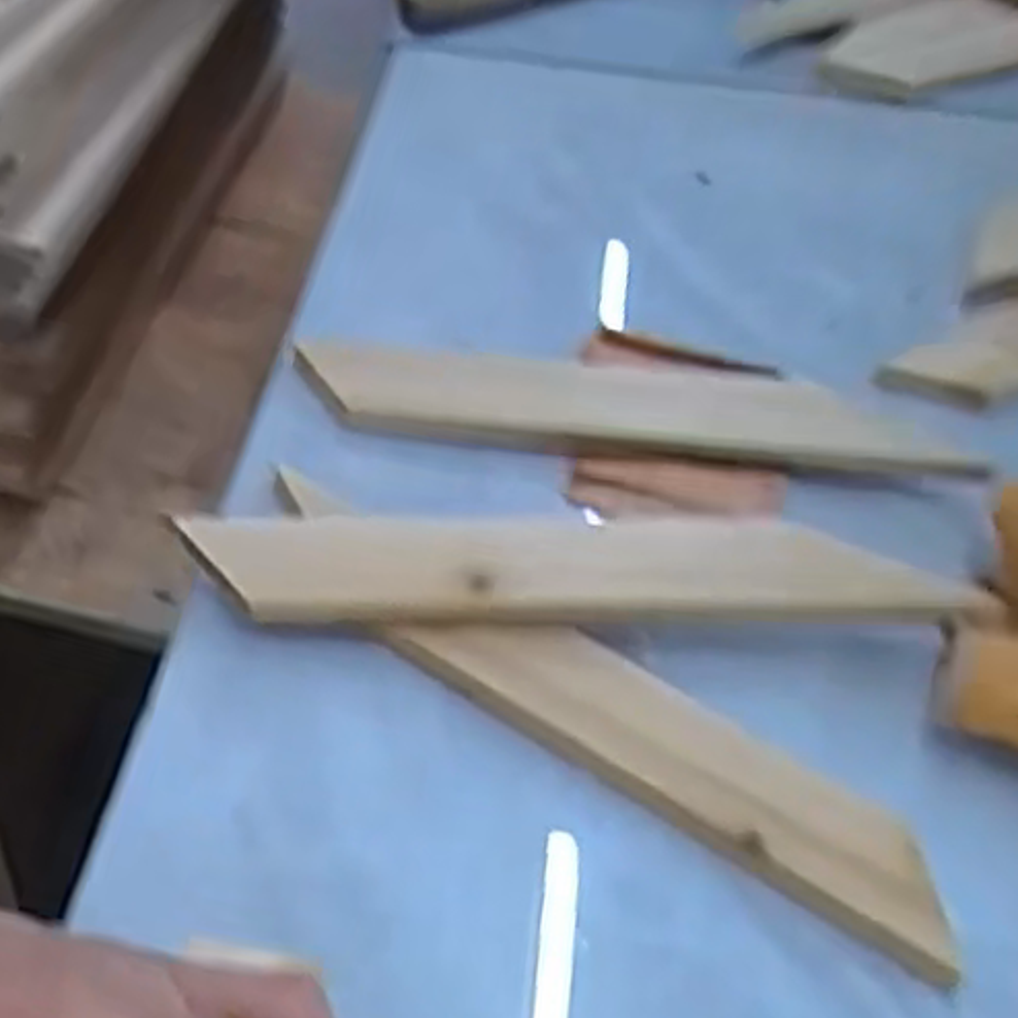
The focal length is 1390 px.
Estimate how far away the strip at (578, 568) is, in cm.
34.7
